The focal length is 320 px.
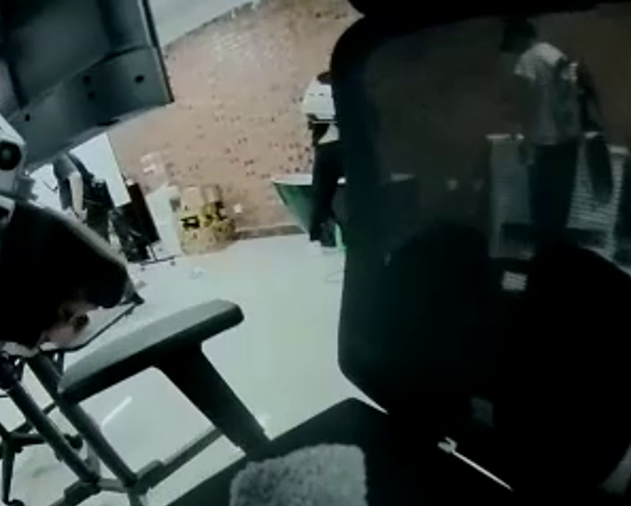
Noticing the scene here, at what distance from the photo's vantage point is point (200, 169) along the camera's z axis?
388.3cm

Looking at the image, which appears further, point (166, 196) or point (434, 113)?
point (166, 196)

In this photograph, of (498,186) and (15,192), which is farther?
(498,186)

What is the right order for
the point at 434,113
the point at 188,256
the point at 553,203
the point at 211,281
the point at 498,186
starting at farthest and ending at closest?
the point at 188,256 > the point at 211,281 > the point at 434,113 > the point at 498,186 > the point at 553,203

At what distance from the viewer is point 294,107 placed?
10.883 ft

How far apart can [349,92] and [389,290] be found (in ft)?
0.881

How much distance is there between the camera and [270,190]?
3.710m

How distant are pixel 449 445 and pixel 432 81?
46.7cm

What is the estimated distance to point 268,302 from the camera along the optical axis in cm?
212.4

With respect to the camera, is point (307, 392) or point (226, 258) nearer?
point (307, 392)

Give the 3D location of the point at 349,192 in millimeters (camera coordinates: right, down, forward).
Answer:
(46, -83, 456)

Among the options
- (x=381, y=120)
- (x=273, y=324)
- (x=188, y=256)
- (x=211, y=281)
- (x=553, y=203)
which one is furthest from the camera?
(x=188, y=256)

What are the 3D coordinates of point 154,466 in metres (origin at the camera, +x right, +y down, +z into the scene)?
(-0.508, 0.631, 0.762)

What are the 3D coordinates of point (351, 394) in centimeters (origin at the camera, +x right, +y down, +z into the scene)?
(15.0, 54.5, 116.9)

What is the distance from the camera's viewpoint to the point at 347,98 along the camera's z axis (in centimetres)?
44.4

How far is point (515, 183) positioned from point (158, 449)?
1.338 metres

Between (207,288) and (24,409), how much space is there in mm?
2003

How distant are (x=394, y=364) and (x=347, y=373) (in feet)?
0.409

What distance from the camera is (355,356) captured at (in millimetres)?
472

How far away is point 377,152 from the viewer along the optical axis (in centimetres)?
41.5

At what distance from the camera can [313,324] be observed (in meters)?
1.756

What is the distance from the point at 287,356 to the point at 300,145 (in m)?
2.525

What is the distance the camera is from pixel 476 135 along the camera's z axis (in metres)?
0.315
